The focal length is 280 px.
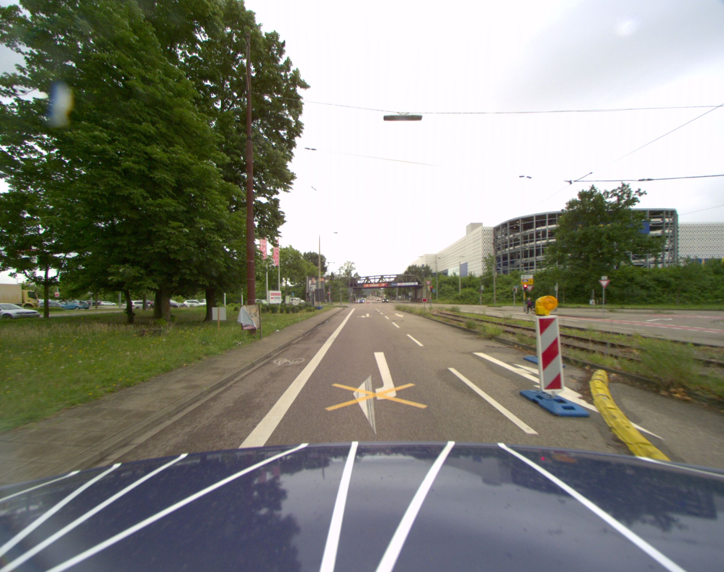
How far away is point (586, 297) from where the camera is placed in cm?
5519

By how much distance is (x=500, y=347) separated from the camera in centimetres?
954

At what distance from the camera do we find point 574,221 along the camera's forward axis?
54461mm

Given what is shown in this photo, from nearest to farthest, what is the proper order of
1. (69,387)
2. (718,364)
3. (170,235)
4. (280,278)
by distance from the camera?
(69,387)
(718,364)
(170,235)
(280,278)

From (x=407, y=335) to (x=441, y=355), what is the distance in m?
4.31

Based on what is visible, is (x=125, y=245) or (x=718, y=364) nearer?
(x=718, y=364)

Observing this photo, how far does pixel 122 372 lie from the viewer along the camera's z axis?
5.32m

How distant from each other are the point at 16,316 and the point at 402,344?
29.0 metres

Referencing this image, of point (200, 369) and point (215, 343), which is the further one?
point (215, 343)

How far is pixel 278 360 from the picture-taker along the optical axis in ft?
26.0

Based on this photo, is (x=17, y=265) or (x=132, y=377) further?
(x=17, y=265)

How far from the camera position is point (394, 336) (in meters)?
12.2

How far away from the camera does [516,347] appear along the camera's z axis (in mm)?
9032

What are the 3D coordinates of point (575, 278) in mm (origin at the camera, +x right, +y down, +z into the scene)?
(37172, -1212, 50893)

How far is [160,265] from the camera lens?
1277 centimetres

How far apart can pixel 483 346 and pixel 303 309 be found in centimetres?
2920

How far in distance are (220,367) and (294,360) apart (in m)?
1.96

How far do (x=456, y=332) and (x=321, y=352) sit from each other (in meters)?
7.65

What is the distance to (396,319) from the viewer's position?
20.4 meters

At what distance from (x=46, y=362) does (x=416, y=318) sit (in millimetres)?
18867

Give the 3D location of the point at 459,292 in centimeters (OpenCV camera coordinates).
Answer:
(2183, 156, 6502)

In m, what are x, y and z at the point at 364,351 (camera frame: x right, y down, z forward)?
(0.04, 2.07, 8.75)

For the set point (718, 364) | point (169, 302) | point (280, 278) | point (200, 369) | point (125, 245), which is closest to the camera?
point (200, 369)
